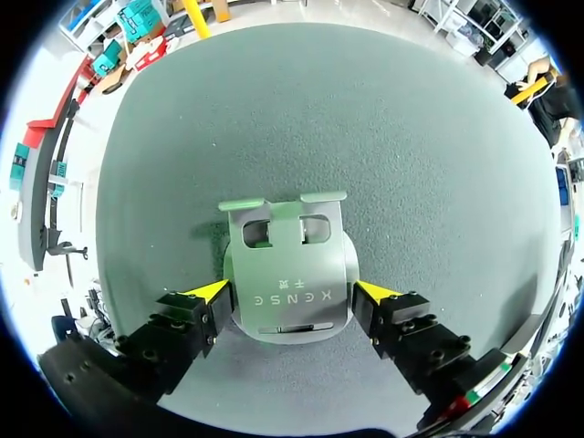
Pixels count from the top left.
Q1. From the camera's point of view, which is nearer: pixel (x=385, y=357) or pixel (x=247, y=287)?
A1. pixel (x=385, y=357)

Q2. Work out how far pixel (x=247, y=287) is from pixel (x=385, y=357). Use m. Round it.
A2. 0.08

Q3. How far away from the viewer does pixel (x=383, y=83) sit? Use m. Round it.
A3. 0.12

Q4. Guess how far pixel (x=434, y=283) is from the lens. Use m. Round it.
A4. 0.11

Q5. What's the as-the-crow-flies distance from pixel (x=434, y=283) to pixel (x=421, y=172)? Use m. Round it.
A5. 0.08

